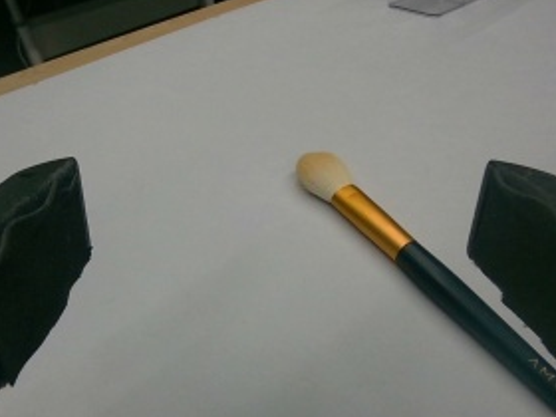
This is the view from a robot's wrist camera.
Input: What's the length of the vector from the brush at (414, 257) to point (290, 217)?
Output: 64 millimetres
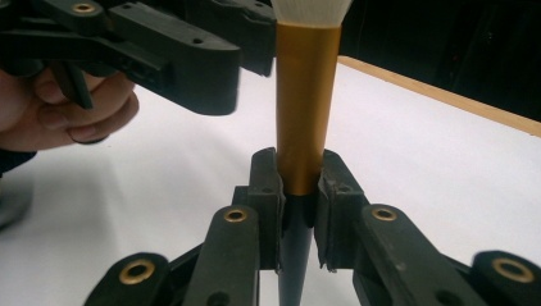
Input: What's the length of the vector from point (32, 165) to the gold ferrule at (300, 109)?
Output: 303 millimetres
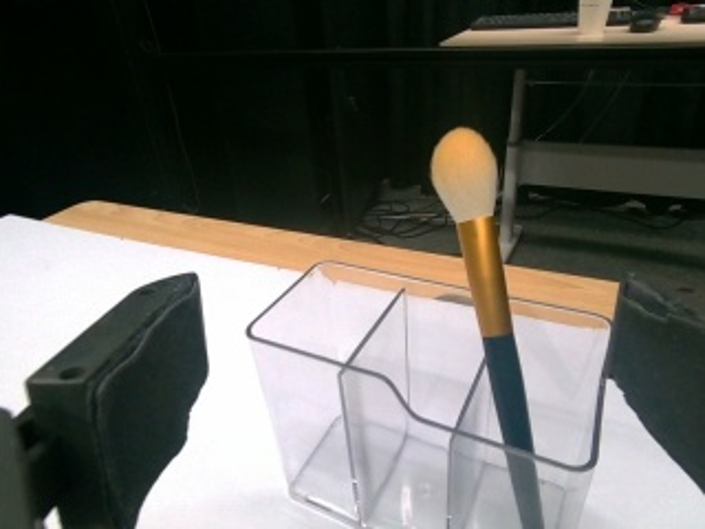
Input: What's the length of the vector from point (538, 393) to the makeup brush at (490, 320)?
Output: 43 millimetres
